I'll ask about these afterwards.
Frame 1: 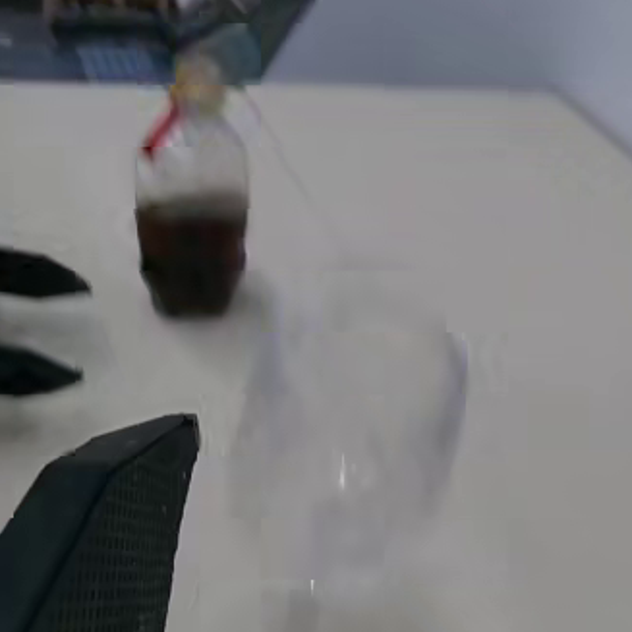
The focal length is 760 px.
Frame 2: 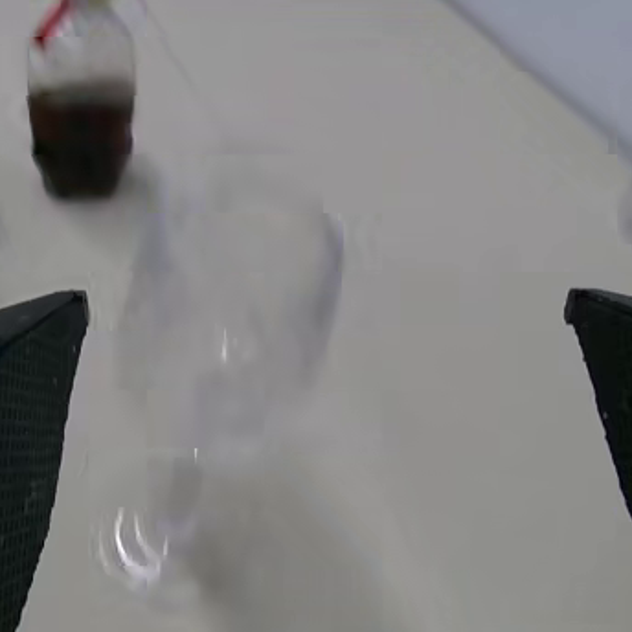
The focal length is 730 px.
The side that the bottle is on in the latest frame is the left.
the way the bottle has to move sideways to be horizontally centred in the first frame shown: right.
